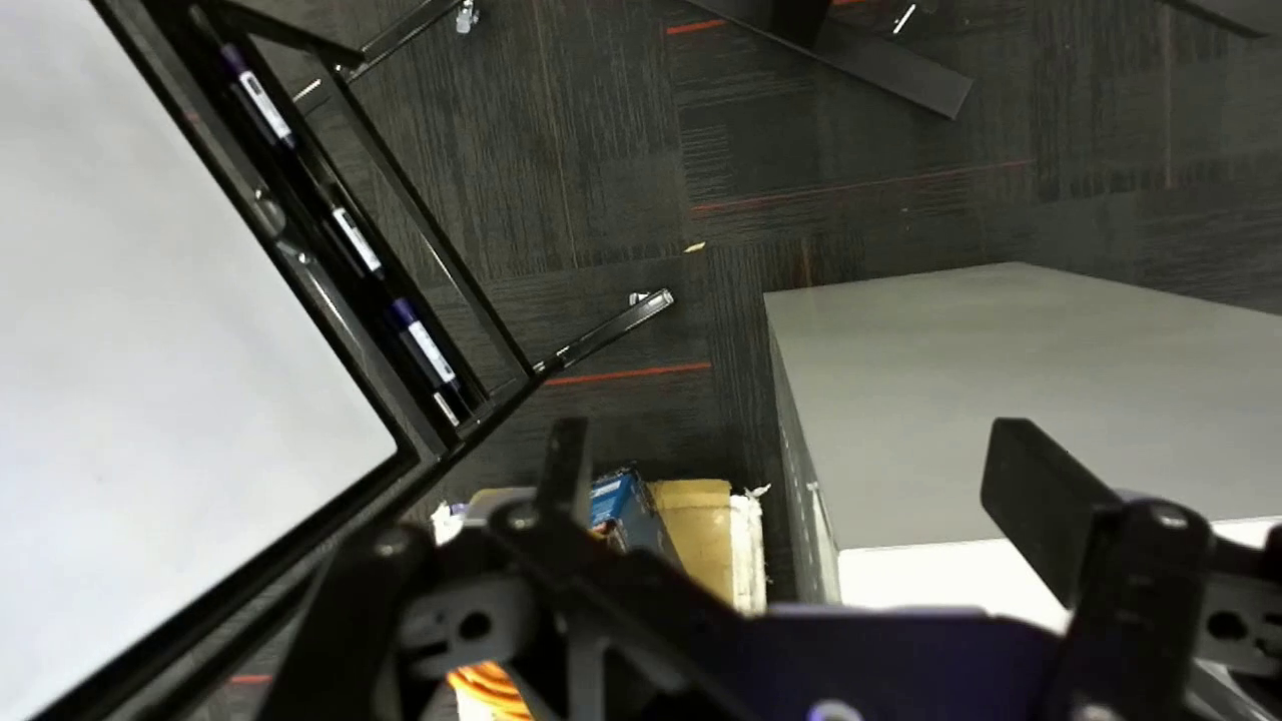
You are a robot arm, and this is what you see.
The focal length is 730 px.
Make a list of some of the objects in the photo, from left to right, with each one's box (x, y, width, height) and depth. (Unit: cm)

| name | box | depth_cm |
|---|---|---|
| whiteboard | [0, 0, 396, 719] | 53.5 |
| black metal stand | [37, 0, 636, 721] | 48.3 |
| cardboard box | [651, 480, 115, 134] | 125.3 |
| black metal stand | [686, 0, 288, 119] | 118.9 |
| gray cabinet | [765, 263, 517, 338] | 60.8 |

